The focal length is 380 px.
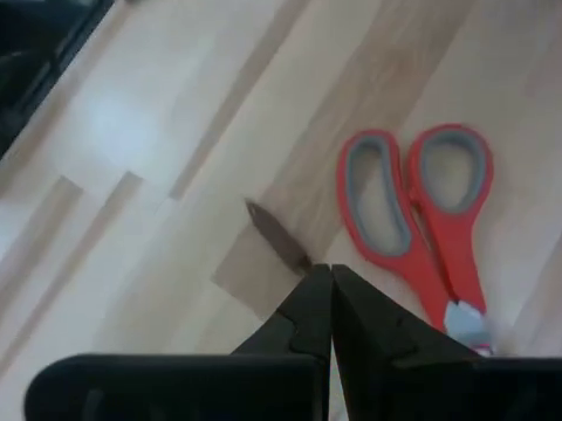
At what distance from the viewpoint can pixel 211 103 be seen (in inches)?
9.31

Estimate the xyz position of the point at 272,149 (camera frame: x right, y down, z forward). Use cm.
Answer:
(-0.5, -3.5, 21.6)

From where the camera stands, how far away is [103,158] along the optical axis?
0.247m

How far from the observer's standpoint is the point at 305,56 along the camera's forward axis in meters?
0.227

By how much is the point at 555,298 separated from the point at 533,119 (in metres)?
0.086

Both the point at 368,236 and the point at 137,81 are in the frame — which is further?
the point at 137,81

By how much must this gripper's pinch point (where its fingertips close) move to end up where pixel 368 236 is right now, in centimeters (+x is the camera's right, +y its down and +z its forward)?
(2.9, -0.6, 7.9)

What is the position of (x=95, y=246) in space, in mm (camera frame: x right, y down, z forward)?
(-111, 21, 231)

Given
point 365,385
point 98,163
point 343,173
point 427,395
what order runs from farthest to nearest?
point 98,163 → point 343,173 → point 365,385 → point 427,395

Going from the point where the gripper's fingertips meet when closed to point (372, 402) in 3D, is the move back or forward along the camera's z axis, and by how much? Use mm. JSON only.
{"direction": "back", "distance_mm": 43}

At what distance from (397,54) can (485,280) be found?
0.130 meters

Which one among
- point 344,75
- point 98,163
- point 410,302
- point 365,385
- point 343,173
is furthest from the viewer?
point 98,163

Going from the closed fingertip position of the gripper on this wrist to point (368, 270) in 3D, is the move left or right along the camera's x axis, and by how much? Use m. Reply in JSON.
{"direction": "right", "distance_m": 0.028}

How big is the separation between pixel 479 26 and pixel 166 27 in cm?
19.9

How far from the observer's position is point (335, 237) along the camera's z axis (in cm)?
19.3

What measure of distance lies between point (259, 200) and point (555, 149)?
14.9cm

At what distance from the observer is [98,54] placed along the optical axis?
0.900 ft

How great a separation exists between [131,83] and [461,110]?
20.8 centimetres

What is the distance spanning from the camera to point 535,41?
19.2cm

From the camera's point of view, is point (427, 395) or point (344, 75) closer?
point (427, 395)

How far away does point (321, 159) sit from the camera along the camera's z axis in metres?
0.206

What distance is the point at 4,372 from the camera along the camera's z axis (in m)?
0.224

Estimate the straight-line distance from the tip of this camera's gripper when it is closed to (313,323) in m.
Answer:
0.041

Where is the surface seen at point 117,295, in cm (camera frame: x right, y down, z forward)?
(-9.2, 4.8, 21.7)

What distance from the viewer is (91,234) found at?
0.233 metres

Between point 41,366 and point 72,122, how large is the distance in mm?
156

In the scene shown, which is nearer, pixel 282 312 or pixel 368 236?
pixel 282 312
